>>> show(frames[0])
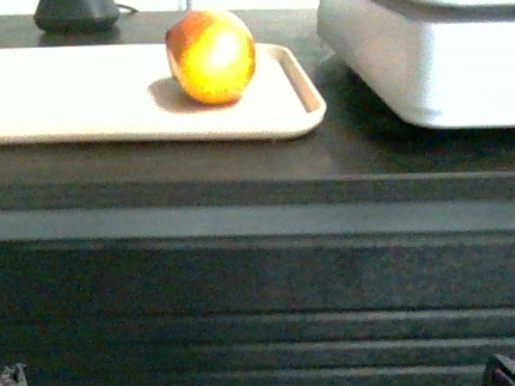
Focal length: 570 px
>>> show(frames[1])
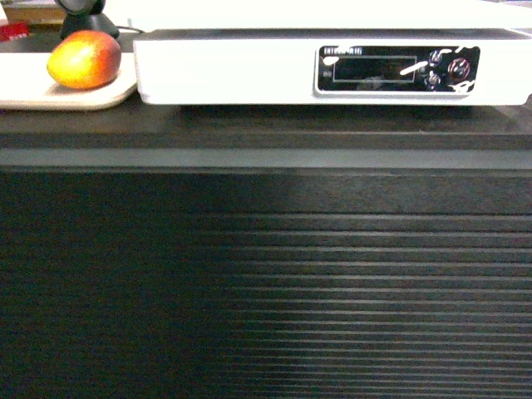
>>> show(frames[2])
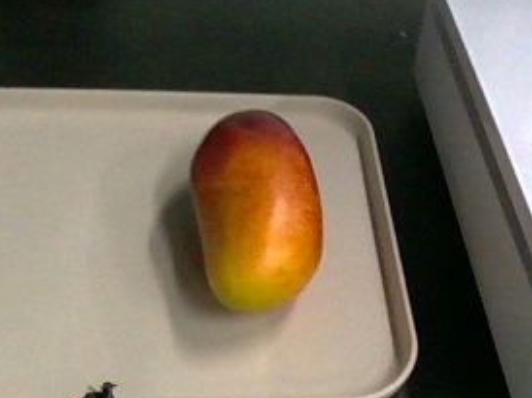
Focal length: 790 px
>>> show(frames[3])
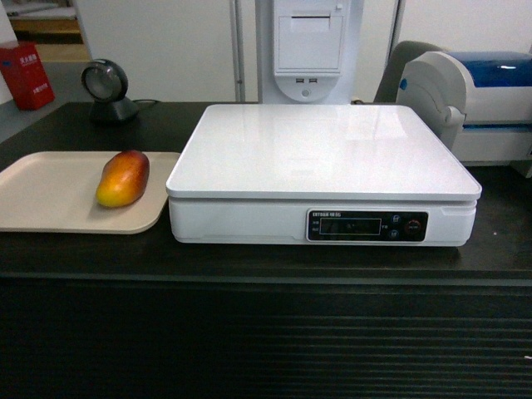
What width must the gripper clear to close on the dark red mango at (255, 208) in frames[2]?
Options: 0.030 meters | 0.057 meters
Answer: 0.057 meters
